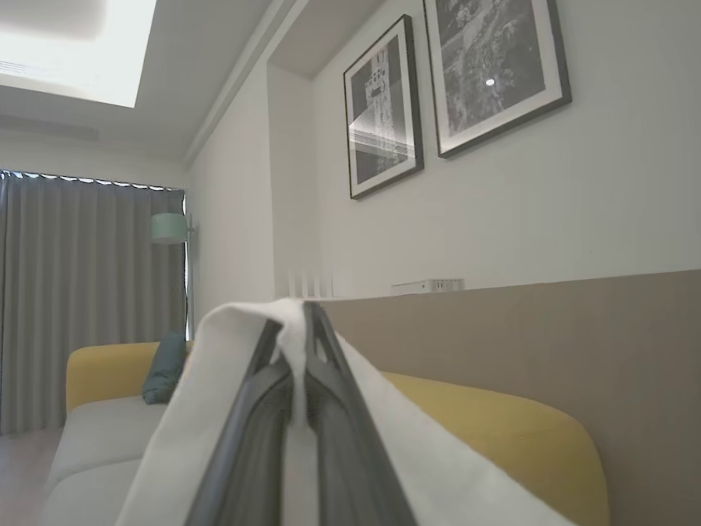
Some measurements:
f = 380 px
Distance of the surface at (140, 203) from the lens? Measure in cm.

approximately 332.2 cm

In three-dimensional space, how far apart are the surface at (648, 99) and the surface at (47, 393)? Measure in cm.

approximately 380.8 cm

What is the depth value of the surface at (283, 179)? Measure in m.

approximately 1.968 m

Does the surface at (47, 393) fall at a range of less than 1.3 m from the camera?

no

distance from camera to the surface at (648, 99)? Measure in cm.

approximately 94.0 cm

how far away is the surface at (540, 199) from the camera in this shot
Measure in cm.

approximately 113.5 cm

